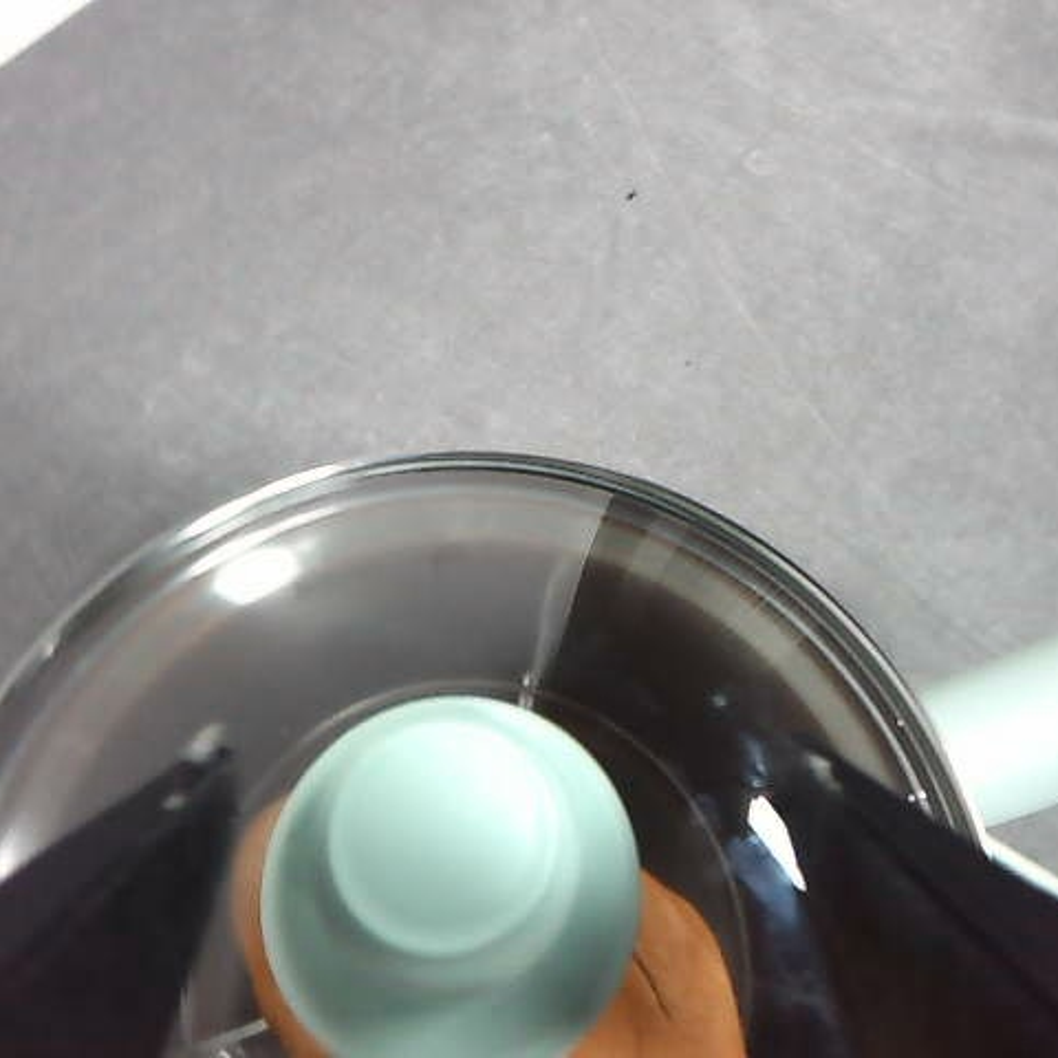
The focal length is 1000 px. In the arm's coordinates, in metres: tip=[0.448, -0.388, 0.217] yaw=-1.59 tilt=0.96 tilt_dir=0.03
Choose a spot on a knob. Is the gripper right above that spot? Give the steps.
Knob: pixel (446, 871)
Where the gripper would land: (516, 770)
Gap right in the picture ≈ -0.007 m
Gap up in the picture ≈ -0.015 m
Picture right, in the arm's axes = (cos(yaw), sin(yaw)) = (cos(-1.59), sin(-1.59)) = (-0.019, -1.000)
Picture up, in the arm's axes = (-sin(yaw), cos(yaw)) = (1.000, -0.019)
Move = gap right × picture right + gap up × picture up = -0.007 × (-0.019, -1.000) + (-0.015) × (1.000, -0.019) = (-0.015, 0.007) m
Goal = tip + move = (0.448, -0.388) + (-0.015, 0.007) = (0.433, -0.381) m
Length of the move = √((-0.015)² + 0.007²) = 0.017 m
Lined up (within 0.02 m)? 0.017 < 0.02, so yes
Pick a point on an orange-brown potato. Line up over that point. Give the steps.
Orange-brown potato: pixel (675, 986)
Where the gripper would land: (516, 770)
Gap right in the picture ≈ 0.020 m
Gap up in the picture ≈ -0.018 m
Picture right, in the arm's axes = (cos(yaw), sin(yaw)) = (cos(-1.59), sin(-1.59)) = (-0.019, -1.000)
Picture up, in the arm's axes = (-sin(yaw), cos(yaw)) = (1.000, -0.019)
Move = gap right × picture right + gap up × picture up = 0.020 × (-0.019, -1.000) + (-0.018) × (1.000, -0.019) = (-0.018, -0.020) m
Goal = tip + move = (0.448, -0.388) + (-0.018, -0.020) = (0.430, -0.408) m
Length of the move = √((-0.018)² + (-0.020)²) = 0.027 m
Lined up before the move (within 0.02 m)? 0.027 ≥ 0.02, so no
